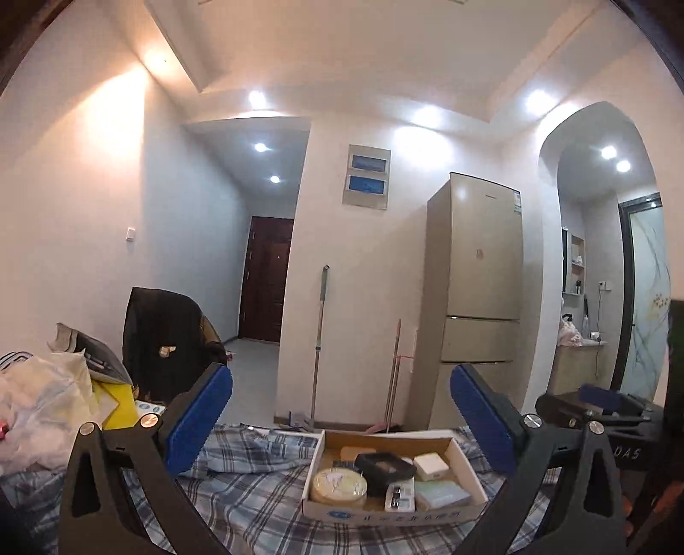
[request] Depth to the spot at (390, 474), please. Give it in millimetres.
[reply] around 284 millimetres
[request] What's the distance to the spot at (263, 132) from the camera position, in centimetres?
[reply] around 212.1 centimetres
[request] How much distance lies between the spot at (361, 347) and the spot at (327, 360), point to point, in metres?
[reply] around 0.248 metres
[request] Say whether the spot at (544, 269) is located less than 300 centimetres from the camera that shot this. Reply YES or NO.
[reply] YES
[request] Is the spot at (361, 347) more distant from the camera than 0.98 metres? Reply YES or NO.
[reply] YES
